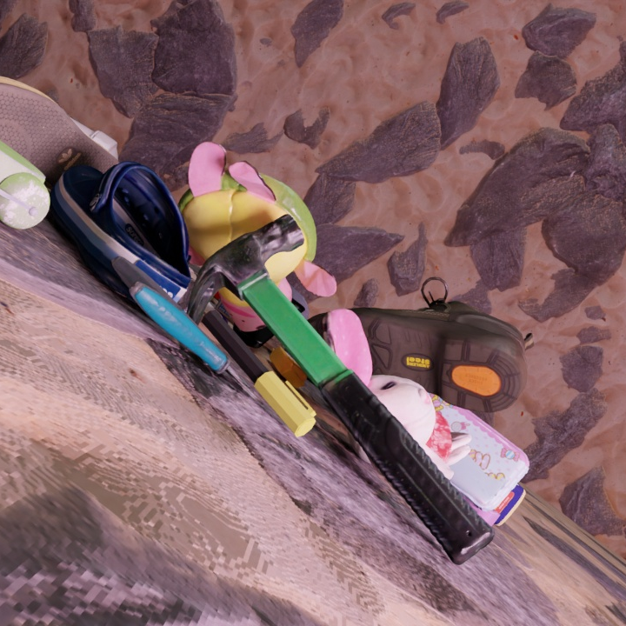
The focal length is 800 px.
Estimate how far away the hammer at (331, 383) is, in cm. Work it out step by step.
Edge pixels: (247, 232), (460, 564)
Physical size across the line of sight ≈ 30.0 cm
Size in pixels = sqrt((460 - 247)^2 + (564 - 232)^2) = 394 px
Distance = focal length * physical size / size in pixels = 800 * 30.0 / 394 = 60.9 cm
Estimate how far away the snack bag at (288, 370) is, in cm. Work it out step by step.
Edge pixels: (271, 351), (303, 385)
Physical size across the line of sight ≈ 5.1 cm
Size in pixels = sqrt((303 - 271)^2 + (385 - 351)^2) = 47 px
Distance = focal length * physical size / size in pixels = 800 * 5.1 / 47 = 86.8 cm
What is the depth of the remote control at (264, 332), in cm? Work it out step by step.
Edge pixels: (241, 339), (304, 302)
Physical size across the line of sight ≈ 8.6 cm
Size in pixels = sqrt((304 - 241)^2 + (339 - 302)^2) = 73 px
Distance = focal length * physical size / size in pixels = 800 * 8.6 / 73 = 94.2 cm
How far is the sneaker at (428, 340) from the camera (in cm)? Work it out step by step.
Edge pixels: (348, 309), (524, 382)
Physical size across the line of sight ≈ 19.3 cm
Size in pixels = sqrt((524 - 348)^2 + (382 - 309)^2) = 191 px
Distance = focal length * physical size / size in pixels = 800 * 19.3 / 191 = 80.8 cm
